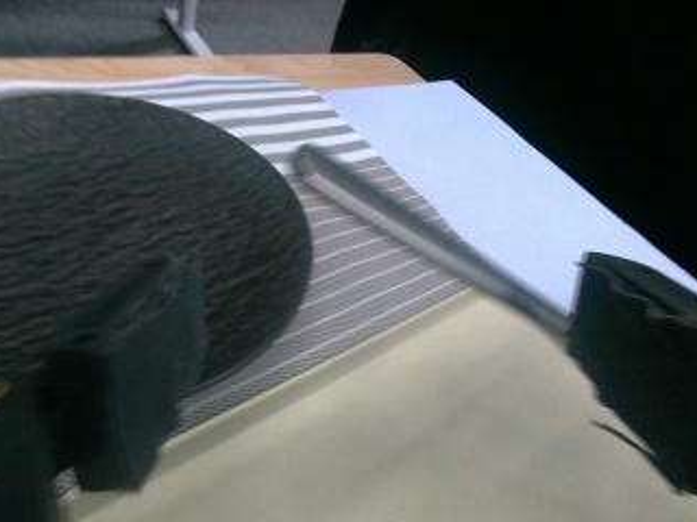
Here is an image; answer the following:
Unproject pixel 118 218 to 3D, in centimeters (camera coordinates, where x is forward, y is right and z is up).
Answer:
(24.9, -12.2, 2.3)

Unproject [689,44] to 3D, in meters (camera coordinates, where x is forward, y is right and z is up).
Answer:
(0.720, 0.520, 0.331)

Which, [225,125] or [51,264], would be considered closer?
[51,264]

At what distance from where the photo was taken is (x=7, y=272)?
0.208 metres

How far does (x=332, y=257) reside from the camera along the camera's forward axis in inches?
11.68

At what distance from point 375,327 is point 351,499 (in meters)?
0.096

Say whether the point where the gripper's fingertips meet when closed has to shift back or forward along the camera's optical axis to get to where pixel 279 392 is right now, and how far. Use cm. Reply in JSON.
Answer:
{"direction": "forward", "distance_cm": 9.7}

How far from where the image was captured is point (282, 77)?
469 millimetres

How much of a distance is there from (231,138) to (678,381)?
279 millimetres

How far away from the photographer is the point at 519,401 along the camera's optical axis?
10.58 inches

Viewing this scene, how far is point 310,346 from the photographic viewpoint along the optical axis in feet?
0.812

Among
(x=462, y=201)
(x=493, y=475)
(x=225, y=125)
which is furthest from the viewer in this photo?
(x=462, y=201)

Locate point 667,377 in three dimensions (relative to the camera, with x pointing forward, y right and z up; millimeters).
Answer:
(77, 52, -19)

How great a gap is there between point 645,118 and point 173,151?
795 millimetres

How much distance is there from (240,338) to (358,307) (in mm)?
83

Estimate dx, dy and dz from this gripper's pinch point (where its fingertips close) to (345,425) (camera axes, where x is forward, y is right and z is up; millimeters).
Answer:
(109, -10, -70)

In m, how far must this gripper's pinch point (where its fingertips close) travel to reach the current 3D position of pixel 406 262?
0.206

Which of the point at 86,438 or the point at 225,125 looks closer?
the point at 86,438

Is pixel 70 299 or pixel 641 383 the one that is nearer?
pixel 641 383

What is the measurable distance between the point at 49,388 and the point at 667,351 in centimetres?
9.4

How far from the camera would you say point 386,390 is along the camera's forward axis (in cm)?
24.3

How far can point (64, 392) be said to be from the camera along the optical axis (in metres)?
0.063

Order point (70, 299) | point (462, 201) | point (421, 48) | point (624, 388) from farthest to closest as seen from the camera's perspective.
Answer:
1. point (421, 48)
2. point (462, 201)
3. point (70, 299)
4. point (624, 388)

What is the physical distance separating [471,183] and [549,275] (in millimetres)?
106

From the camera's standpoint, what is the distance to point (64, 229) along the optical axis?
23.3 centimetres

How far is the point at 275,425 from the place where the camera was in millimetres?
211

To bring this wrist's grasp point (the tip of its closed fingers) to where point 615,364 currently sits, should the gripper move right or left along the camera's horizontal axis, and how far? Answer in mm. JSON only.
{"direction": "right", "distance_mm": 42}
